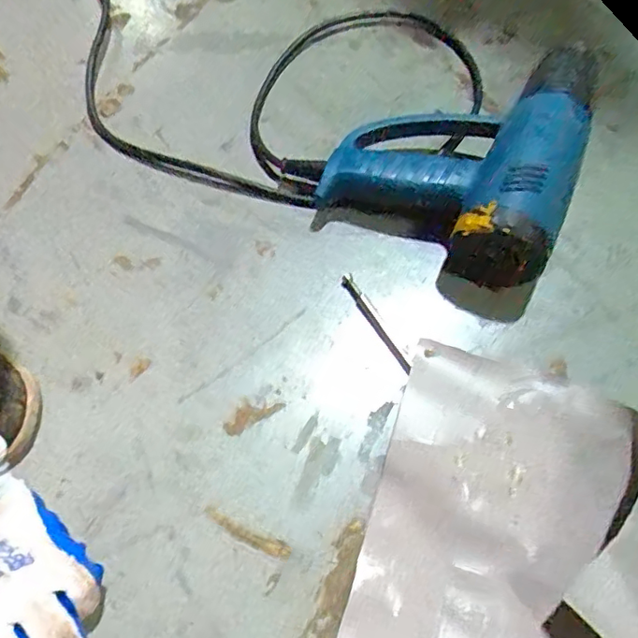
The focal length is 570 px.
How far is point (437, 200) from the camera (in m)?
0.425
